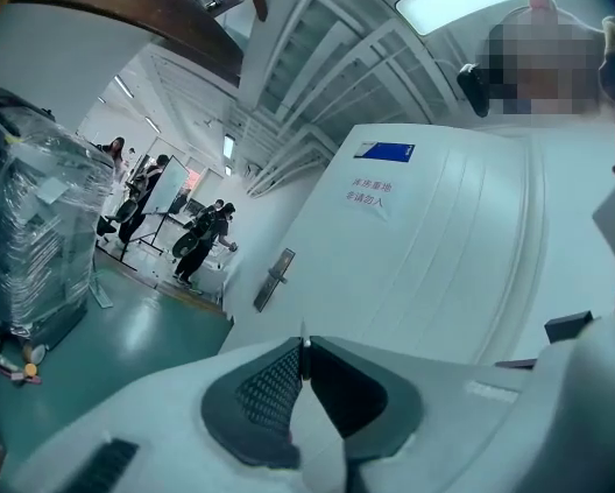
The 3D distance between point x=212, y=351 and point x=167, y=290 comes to 113 cm.
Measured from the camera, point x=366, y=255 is 63 cm away.
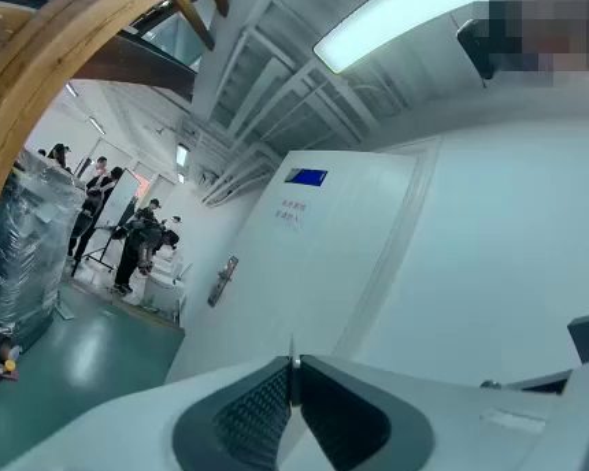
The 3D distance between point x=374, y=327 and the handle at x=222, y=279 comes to 91 cm.
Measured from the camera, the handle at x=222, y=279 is 121 cm away.
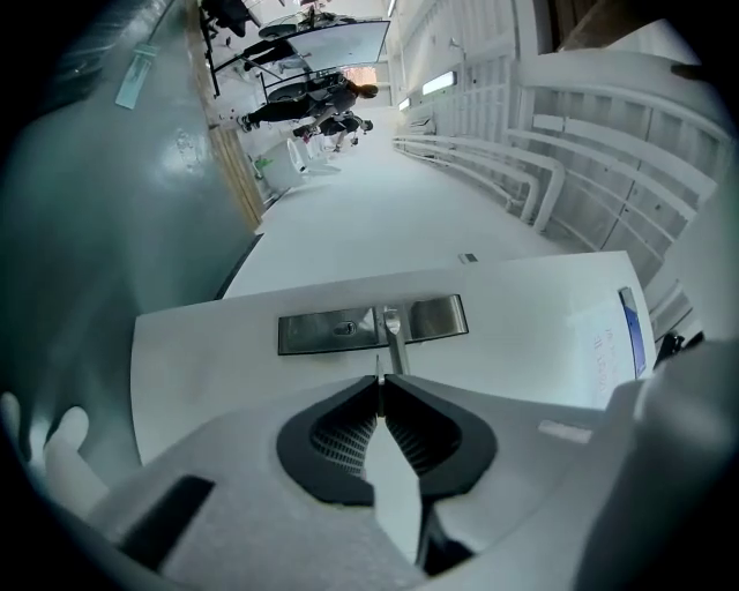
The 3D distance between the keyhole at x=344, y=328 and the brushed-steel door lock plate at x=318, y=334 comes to 5 cm.
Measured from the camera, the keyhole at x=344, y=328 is 27 cm away.
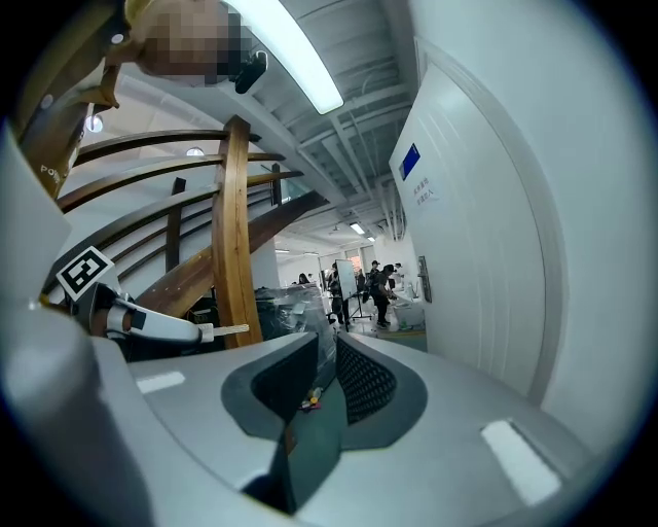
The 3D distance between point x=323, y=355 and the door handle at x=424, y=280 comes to 112 cm.
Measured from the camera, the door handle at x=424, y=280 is 103 cm away.
